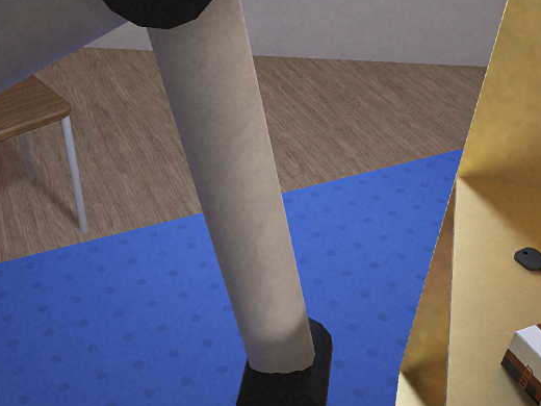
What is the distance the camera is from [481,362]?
465mm

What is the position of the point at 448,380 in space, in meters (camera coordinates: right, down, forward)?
(0.123, 0.123, 0.451)

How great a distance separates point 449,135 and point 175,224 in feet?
6.15

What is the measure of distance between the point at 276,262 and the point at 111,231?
1.69 m

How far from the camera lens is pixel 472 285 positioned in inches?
20.81

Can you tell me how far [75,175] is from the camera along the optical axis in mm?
1952

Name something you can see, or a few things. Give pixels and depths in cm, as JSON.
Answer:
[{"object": "key", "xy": [535, 261], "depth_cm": 55.1}]

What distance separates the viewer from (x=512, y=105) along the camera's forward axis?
599mm

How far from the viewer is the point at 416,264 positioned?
3.325 feet

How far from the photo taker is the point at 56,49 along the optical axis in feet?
1.45

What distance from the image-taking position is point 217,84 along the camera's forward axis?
0.41 metres

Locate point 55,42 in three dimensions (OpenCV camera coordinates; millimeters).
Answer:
(-146, -109, 434)

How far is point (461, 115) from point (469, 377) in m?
2.51

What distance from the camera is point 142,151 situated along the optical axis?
8.177 ft
